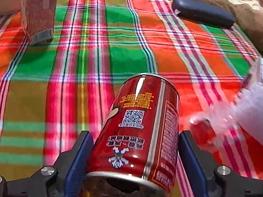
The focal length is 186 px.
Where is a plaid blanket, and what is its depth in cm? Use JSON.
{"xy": [18, 85], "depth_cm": 15.9}
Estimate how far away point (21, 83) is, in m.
0.162
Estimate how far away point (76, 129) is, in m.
0.150
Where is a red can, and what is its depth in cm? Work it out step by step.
Pixel: (139, 131)
Opposite edges: (102, 128), (177, 155)
Size in the image = √((177 - 102)² + (155 - 128)²) = 80 px
Actual size ≈ 4.6 cm
Distance from the camera = focal length · actual size / size in the image = 186 · 4.6 / 80 = 10.7 cm
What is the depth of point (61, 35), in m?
0.228
